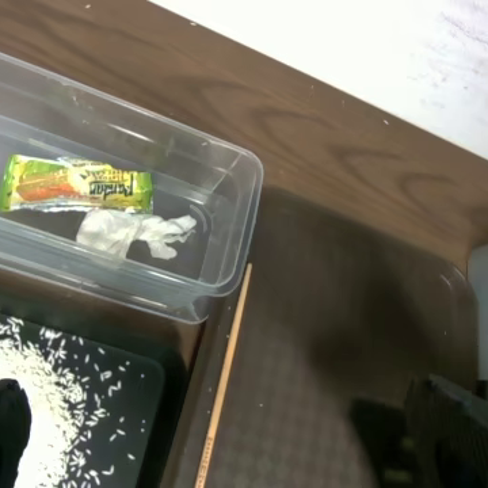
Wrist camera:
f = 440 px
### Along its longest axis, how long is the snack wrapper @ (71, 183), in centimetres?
13.2 centimetres

